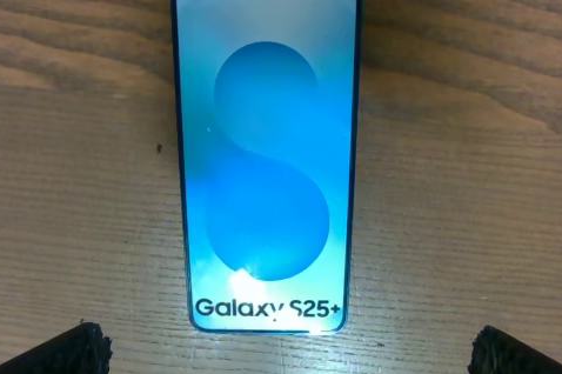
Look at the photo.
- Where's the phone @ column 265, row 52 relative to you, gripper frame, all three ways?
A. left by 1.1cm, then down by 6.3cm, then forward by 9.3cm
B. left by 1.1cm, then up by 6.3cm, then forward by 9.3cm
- B
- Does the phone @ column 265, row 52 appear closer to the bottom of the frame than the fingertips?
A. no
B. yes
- A
